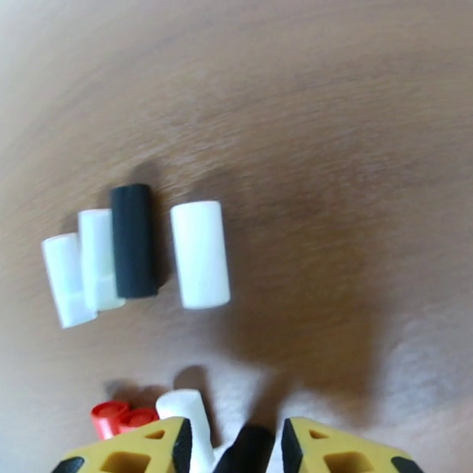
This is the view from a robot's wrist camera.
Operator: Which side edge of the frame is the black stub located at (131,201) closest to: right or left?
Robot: Left.
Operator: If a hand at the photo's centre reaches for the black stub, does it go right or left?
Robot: Left.
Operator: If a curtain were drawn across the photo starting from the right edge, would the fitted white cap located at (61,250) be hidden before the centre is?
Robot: No.
